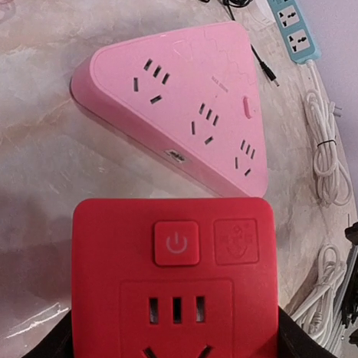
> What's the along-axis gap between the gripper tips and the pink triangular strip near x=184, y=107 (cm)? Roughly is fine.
About 9 cm.
